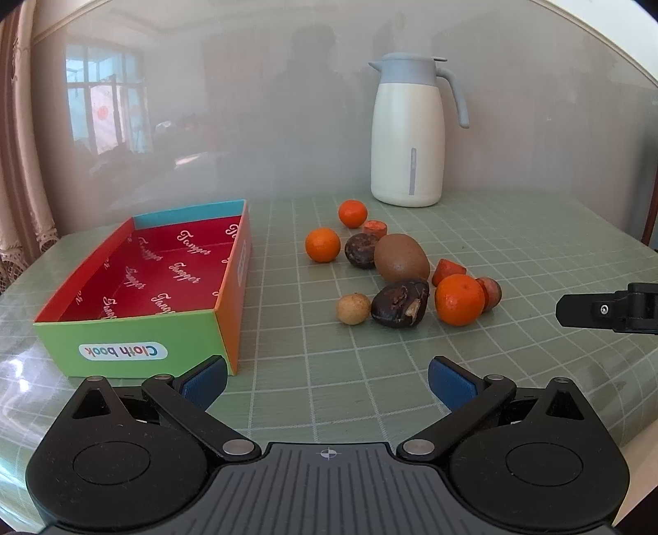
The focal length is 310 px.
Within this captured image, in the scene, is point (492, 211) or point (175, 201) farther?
point (175, 201)

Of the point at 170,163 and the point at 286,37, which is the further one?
the point at 170,163

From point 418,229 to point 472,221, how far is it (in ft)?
0.358

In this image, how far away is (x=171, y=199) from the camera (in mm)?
559

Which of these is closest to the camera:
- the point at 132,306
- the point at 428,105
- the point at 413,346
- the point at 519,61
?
the point at 413,346

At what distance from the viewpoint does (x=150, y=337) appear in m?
0.172

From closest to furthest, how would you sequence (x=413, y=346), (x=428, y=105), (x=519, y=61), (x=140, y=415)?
(x=140, y=415)
(x=413, y=346)
(x=428, y=105)
(x=519, y=61)

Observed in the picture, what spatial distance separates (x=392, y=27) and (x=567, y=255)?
51.1 centimetres

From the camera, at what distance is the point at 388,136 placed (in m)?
0.448

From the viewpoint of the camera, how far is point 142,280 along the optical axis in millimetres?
316

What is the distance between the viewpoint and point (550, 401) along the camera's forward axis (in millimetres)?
68

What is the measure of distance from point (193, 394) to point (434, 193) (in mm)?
494

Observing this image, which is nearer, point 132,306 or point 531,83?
point 132,306

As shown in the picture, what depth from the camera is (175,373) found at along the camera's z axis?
19.3cm

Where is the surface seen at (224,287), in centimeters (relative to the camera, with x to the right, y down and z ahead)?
(-6.9, 0.2, 19.8)

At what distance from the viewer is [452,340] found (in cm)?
22.6

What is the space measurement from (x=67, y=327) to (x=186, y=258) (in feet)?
0.695

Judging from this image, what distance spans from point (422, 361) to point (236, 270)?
0.539 ft

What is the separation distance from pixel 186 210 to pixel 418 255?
11.41 inches

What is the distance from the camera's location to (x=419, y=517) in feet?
0.131

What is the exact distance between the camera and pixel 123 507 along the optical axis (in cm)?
3.4

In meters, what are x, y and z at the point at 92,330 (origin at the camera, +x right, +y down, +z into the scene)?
(-0.160, 0.031, 0.161)

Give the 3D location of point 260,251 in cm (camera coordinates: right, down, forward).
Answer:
(-8.4, -4.1, 37.3)
